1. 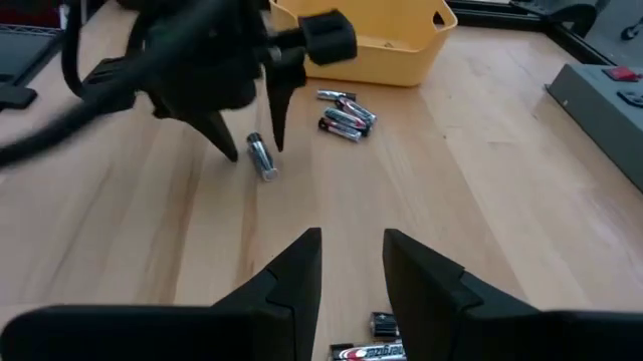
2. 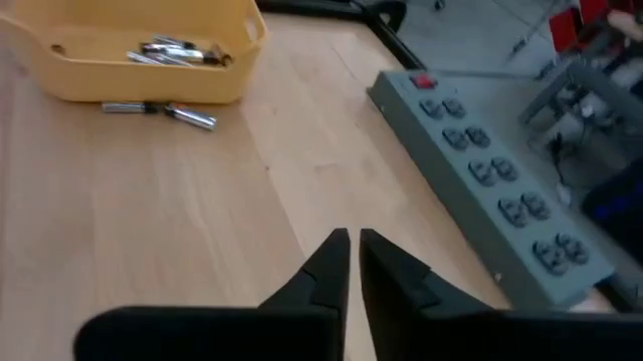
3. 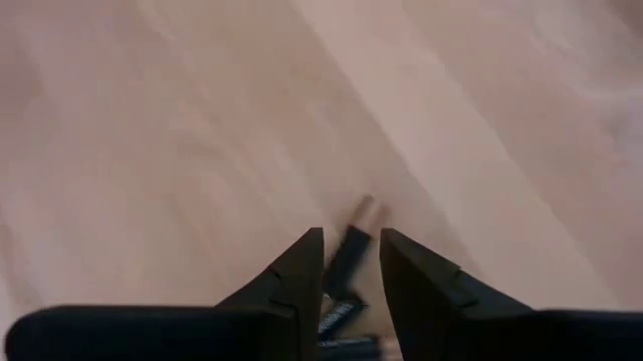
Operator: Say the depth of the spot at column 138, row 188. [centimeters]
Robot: Estimated at 16.1 cm.
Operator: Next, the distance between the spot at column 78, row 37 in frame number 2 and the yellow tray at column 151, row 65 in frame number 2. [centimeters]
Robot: Roughly 13.2 cm.
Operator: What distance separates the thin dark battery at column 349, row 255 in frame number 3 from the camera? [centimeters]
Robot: The depth is 14.2 cm.
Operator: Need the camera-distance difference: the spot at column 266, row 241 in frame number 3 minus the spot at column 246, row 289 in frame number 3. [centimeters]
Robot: by 9.1 cm
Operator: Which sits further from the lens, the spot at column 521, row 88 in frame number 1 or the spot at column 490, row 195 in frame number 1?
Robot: The spot at column 521, row 88 in frame number 1, it's more distant.
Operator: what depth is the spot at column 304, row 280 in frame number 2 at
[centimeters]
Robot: It's roughly 6.8 cm from the lens.
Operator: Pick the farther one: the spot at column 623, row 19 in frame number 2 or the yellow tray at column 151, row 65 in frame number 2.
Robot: I think the spot at column 623, row 19 in frame number 2.
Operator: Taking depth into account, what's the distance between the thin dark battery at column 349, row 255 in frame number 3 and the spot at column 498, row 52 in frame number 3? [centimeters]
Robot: Somewhere around 12.9 cm.
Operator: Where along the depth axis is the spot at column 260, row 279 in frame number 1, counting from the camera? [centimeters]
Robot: Maybe 6.9 cm.
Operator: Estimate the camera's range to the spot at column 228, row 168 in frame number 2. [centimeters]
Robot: Depth: 29.3 cm.
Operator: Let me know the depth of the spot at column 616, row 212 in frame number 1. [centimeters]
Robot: I'd estimate 28.9 cm.
